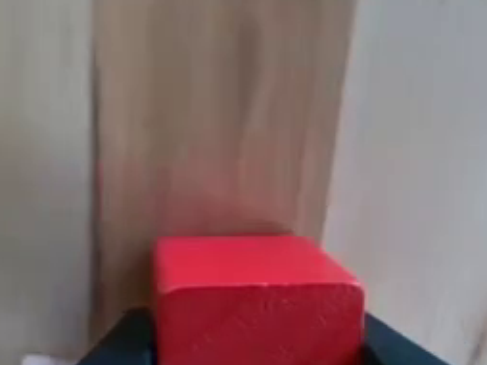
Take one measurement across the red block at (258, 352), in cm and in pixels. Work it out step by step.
True span ≈ 2.9 cm
Edges: (157, 355), (358, 350)
Span in the image = √((358 - 157)² + (355 - 350)²) = 201 px
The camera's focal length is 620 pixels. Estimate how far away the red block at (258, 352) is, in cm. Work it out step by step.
Depth = focal length × true span / span in the image = 620 × 2.9 / 201 = 8.9 cm
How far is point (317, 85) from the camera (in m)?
0.109
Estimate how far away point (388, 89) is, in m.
0.111
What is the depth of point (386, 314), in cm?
12.9
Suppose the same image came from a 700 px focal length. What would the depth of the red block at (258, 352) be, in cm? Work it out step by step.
Depth = focal length × true span / span in the image = 700 × 2.9 / 201 = 10.1 cm
